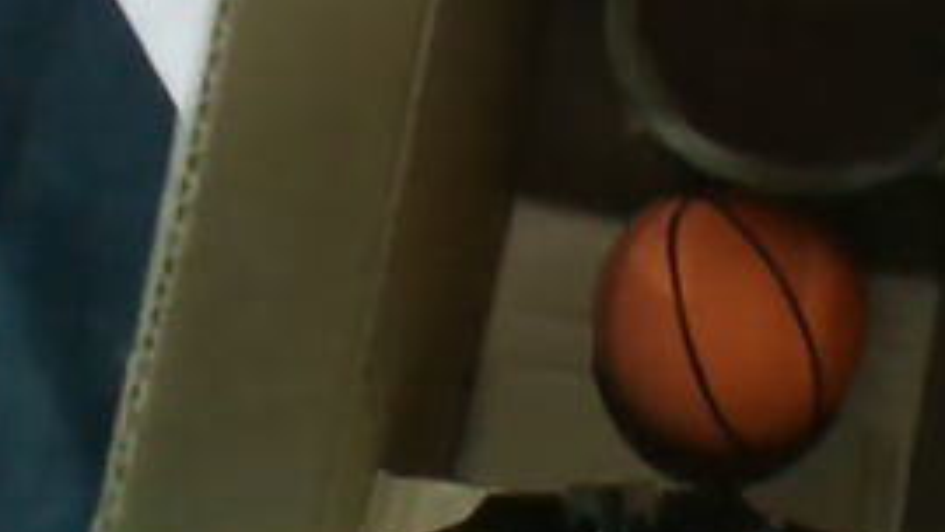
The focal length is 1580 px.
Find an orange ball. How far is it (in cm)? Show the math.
Location: (726, 316)
Edge pixels: (596, 339), (862, 339)
Size in the image = 862 − 596 = 266 px
Real size ≈ 5.5 cm
Distance = focal length × real size ÷ size in the image = 1580 × 5.5 ÷ 266 = 32.7 cm
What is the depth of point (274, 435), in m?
0.229
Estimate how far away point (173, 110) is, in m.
0.390
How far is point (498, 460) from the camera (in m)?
0.371
